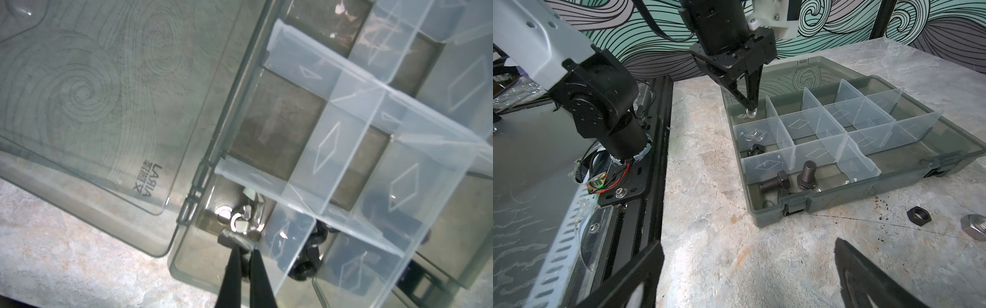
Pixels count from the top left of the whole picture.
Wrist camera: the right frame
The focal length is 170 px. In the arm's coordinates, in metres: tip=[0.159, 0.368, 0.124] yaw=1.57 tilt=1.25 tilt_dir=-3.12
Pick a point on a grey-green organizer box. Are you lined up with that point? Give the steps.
Grey-green organizer box: at (840, 197)
Where the gripper would land, going straight down: (752, 289)
Error right in the image: about 0.107 m
Error up in the image: about 0.076 m
Image right, in the arm's axes = (cos(yaw), sin(yaw)) = (cos(1.57), sin(1.57)) = (0.001, 1.000)
Image up, in the arm's axes = (-sin(yaw), cos(yaw)) = (-1.000, 0.001)
Move = error right * image right + error up * image up = 0.107 * (0.001, 1.000) + 0.076 * (-1.000, 0.001) = (-0.076, 0.107) m
Target = tip + move = (0.159, 0.368) + (-0.076, 0.107) = (0.083, 0.475) m
Length of the move = sqrt((-0.076)^2 + 0.107^2) = 0.131 m
Lined up (within 0.02 m)? 0.131 >= 0.02, so no
